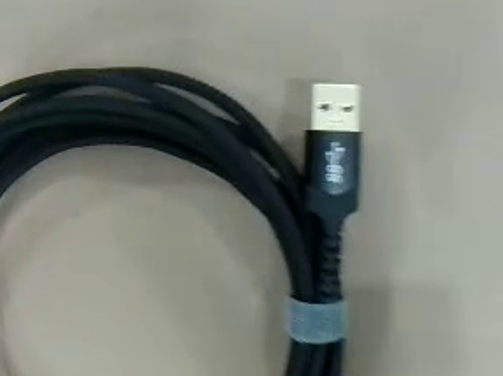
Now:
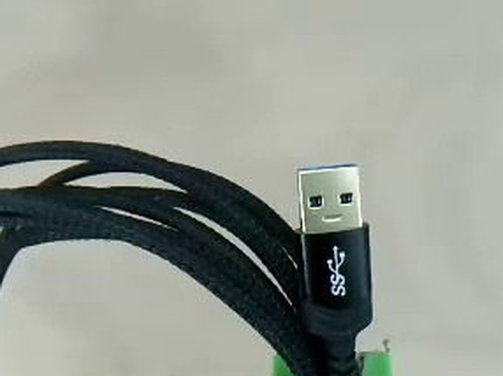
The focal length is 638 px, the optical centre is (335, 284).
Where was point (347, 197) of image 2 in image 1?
moved
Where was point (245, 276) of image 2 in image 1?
moved
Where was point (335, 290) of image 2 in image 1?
moved
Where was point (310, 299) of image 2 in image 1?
moved
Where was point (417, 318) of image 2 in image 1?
out of view
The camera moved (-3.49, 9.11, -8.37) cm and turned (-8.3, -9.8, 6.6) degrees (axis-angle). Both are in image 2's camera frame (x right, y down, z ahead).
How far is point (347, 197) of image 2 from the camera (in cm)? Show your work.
In image 1: it moved, so can't triangulate
Depth by eye ≈ 12.5 cm
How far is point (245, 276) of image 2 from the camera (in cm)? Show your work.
In image 1: it moved, so can't triangulate
Depth by eye ≈ 13.6 cm
